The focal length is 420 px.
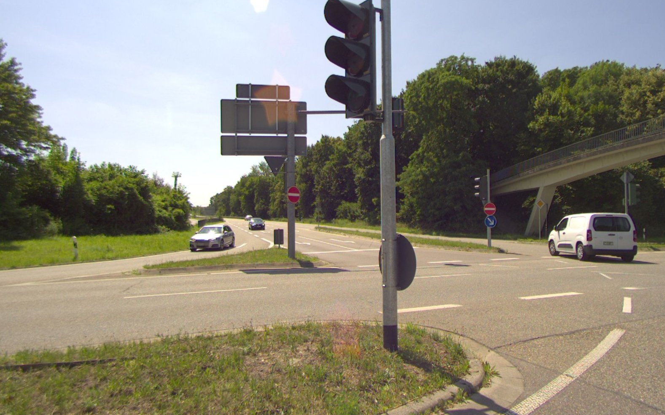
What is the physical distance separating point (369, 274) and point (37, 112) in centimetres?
2622

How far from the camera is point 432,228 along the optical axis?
43.3 metres

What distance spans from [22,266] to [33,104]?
12719 mm

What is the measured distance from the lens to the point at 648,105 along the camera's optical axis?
130 feet

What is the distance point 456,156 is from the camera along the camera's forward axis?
138 ft

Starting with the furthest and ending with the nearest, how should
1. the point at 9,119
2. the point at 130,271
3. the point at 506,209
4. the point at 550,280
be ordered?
the point at 506,209
the point at 9,119
the point at 130,271
the point at 550,280

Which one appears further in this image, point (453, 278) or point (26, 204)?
point (26, 204)

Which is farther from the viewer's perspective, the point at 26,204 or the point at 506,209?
the point at 506,209

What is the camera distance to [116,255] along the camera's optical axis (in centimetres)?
1938

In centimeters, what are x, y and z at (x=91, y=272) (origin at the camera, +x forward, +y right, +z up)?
(1232, -719, -188)

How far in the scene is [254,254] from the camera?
15.8 meters

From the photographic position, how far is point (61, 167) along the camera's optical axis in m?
30.3

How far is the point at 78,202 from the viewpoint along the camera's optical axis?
2691 centimetres

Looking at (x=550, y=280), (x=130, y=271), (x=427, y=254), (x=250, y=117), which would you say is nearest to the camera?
(x=550, y=280)

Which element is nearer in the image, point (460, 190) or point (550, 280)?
point (550, 280)

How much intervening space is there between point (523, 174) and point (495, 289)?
1318 inches

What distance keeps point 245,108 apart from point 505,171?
39284mm

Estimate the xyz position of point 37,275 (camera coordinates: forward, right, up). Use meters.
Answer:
(11.75, -8.41, -1.87)

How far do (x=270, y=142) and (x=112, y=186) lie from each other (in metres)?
19.1

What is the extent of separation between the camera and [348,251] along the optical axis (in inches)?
764

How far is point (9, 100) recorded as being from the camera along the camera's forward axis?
923 inches

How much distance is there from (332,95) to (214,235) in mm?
21054

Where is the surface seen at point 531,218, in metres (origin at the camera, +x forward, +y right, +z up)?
(37.76, 18.01, -0.94)
